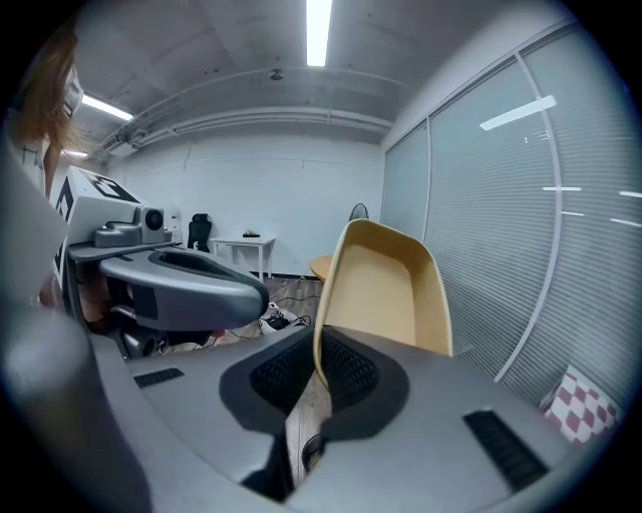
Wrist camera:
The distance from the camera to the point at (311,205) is 2488 millimetres.
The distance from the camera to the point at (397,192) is 1802 millimetres.
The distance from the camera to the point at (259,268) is 2165 millimetres.
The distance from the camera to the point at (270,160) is 2295 millimetres.
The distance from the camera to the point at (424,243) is 1292 millimetres.
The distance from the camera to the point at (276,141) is 2221 millimetres.
